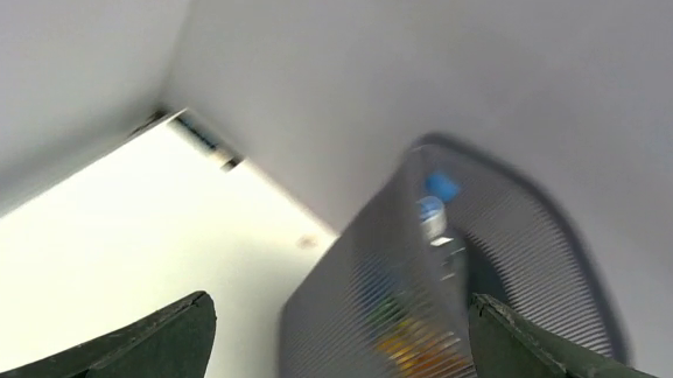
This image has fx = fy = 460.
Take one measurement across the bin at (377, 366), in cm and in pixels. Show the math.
Physical size ≈ 36.0 cm
Edge pixels: (278, 350), (573, 229)
Apparent size = sqrt((573 - 278)^2 + (350 - 229)^2) = 319 px
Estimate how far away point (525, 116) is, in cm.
53.1
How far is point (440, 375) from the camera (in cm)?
35.3
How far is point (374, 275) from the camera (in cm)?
38.7
